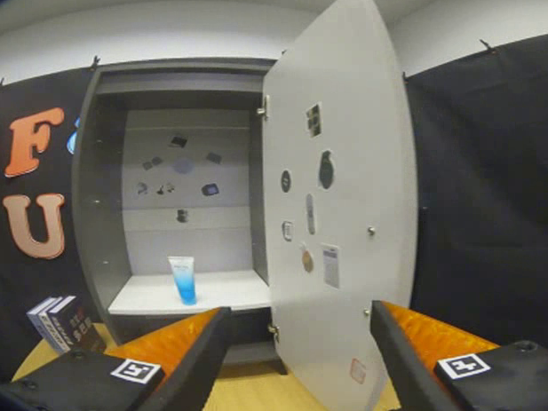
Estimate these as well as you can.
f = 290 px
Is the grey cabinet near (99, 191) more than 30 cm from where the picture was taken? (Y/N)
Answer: Y.
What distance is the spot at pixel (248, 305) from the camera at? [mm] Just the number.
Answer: 598
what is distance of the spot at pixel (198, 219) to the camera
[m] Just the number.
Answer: 0.849
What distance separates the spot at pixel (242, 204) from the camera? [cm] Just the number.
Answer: 88.6
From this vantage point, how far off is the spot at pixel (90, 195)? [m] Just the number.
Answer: 0.534
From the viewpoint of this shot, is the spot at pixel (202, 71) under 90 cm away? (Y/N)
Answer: Y.
